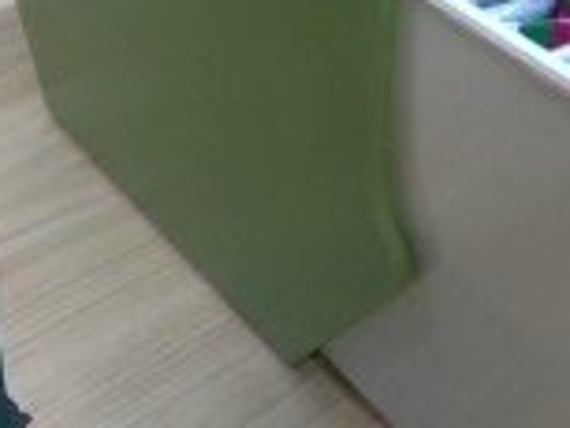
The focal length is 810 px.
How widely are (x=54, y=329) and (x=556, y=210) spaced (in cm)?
14.9

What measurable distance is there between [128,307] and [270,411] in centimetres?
4.7

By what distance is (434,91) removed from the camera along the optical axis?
0.356 feet

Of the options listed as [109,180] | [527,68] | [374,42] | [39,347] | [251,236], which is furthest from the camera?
[109,180]

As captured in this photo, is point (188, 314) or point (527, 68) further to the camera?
point (188, 314)

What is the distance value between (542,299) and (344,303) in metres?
0.059

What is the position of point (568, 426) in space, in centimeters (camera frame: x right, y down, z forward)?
(4.0, 3.0, 11.1)

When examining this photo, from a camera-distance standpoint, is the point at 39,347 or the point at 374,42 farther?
the point at 39,347

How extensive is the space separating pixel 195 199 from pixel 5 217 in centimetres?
7.1

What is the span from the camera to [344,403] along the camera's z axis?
0.626 feet

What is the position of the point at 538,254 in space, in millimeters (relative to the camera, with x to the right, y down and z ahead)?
(30, 5, 95)

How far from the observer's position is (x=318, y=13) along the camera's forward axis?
11.6 centimetres

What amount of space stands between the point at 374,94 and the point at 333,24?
0.011 m

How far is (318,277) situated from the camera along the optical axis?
15.8 centimetres

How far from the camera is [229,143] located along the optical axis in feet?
0.525

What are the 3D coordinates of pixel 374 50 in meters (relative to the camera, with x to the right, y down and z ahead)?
(0.012, -0.022, 0.110)

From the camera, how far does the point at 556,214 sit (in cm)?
8.9

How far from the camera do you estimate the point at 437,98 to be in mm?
109

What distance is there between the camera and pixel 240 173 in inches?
6.39

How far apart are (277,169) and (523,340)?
0.193ft

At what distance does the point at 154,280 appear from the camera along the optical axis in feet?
0.705

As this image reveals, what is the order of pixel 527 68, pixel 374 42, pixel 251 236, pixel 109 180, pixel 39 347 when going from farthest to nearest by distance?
pixel 109 180 → pixel 39 347 → pixel 251 236 → pixel 374 42 → pixel 527 68

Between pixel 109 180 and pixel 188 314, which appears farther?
pixel 109 180
